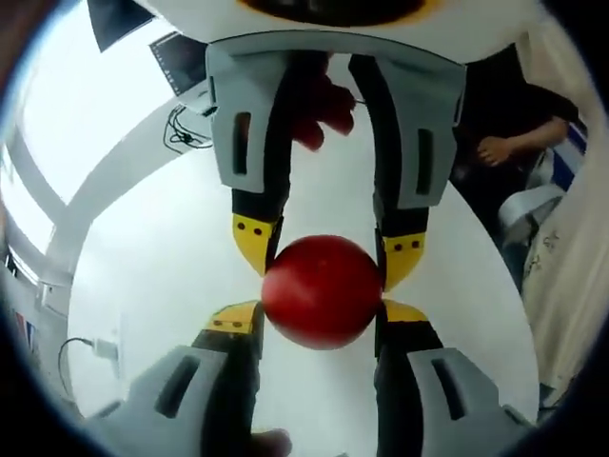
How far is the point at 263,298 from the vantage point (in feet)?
0.367

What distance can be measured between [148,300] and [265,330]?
0.211m

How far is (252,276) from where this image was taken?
0.209m

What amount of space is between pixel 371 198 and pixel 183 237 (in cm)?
28.4

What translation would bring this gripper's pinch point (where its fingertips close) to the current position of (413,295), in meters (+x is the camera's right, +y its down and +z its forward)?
(0.097, 0.022, 0.034)

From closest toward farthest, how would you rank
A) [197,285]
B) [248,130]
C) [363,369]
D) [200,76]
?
[248,130], [363,369], [197,285], [200,76]

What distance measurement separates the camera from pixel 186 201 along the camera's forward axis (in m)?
0.326

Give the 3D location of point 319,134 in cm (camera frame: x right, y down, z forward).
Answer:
(0.5, -4.8, 11.0)

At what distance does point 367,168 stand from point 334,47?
23.5cm

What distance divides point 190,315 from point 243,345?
0.186 meters

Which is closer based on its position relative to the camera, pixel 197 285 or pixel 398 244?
pixel 398 244

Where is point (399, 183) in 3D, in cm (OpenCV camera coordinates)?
(3.7, -1.4, 7.8)

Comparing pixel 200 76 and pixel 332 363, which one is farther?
pixel 200 76

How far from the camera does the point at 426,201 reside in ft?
0.266

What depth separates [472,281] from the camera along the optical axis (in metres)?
0.145

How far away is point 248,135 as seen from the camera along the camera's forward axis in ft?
0.242

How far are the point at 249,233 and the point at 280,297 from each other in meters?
0.037

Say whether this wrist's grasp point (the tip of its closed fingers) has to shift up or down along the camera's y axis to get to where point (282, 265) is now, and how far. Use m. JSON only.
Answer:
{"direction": "up", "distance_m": 0.024}

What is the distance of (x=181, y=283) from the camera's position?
0.222 metres

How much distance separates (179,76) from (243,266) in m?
0.578

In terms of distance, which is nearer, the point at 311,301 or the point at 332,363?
the point at 311,301

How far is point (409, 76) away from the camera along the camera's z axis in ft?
0.159

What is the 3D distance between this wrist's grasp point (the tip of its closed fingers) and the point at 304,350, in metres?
0.075

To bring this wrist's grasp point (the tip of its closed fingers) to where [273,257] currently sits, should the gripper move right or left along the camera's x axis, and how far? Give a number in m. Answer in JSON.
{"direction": "left", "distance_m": 0.021}

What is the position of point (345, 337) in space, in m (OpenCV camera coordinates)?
(0.019, 0.065, 0.094)

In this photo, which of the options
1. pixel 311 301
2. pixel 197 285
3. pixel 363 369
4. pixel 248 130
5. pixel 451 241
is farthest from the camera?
pixel 197 285

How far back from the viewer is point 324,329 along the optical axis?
0.091 m
